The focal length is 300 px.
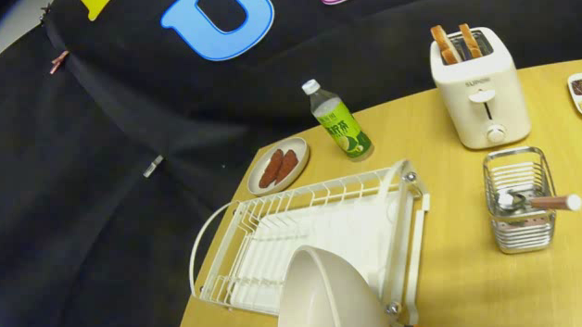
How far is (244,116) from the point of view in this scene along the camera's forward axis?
0.975 meters

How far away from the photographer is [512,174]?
29.9 cm

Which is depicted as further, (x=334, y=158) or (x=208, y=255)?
(x=208, y=255)

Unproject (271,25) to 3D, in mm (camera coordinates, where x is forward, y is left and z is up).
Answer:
(705, 78, 402)

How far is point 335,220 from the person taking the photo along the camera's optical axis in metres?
0.520

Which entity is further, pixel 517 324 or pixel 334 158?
pixel 334 158

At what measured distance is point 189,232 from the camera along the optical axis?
1.111 meters

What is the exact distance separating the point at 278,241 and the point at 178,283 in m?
0.673

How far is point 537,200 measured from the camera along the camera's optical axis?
0.213m

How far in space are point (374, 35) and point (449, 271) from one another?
61.6 cm

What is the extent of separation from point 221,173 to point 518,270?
42.24 inches

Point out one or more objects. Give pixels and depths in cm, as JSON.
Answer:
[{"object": "dish rack", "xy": [302, 235], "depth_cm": 55.0}]

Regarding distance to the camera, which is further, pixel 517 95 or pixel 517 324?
pixel 517 95

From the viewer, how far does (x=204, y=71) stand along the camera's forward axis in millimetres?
865

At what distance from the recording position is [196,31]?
756 mm

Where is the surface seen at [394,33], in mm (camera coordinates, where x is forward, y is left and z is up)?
(635, -214, 364)

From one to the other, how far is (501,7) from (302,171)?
664 mm

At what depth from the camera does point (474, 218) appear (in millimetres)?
348
